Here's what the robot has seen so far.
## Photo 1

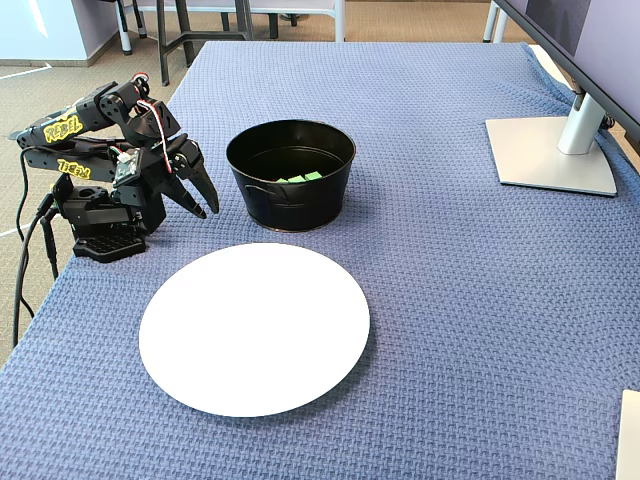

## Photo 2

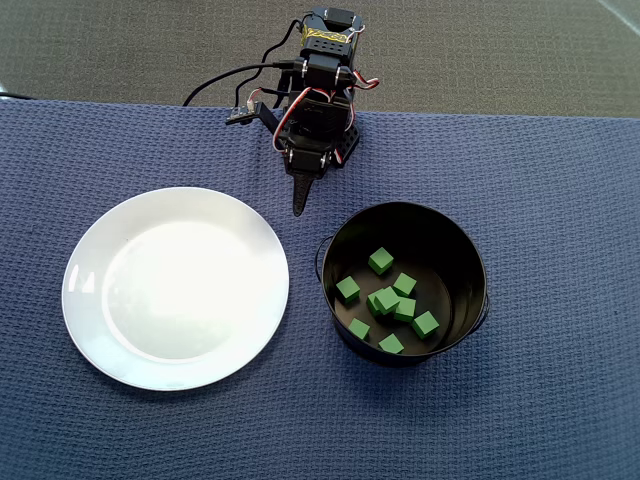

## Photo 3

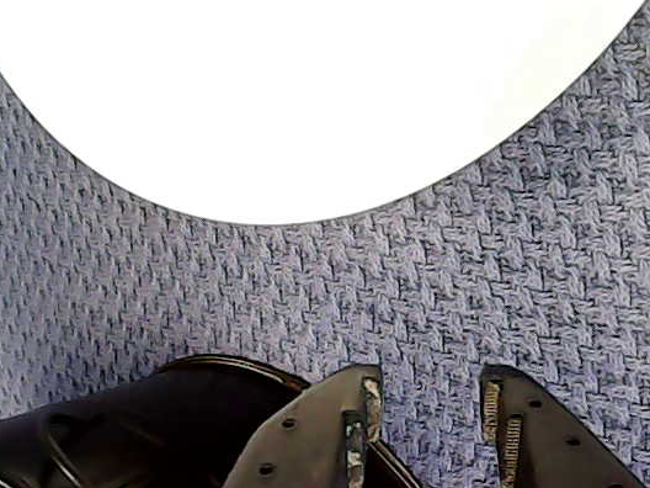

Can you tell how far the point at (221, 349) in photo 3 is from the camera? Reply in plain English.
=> In camera coordinates, the point at (221, 349) in photo 3 has a depth of 216 millimetres.
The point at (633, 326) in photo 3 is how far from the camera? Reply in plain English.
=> Seen from the camera, the point at (633, 326) in photo 3 lies at a depth of 139 millimetres.
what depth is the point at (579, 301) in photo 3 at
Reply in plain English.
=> The range from the camera to the point at (579, 301) in photo 3 is 146 millimetres.
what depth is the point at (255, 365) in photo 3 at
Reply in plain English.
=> Measured from the camera, the point at (255, 365) in photo 3 is 212 millimetres away.
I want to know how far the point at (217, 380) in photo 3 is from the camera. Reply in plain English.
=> The scene depth at the point at (217, 380) in photo 3 is 203 millimetres.
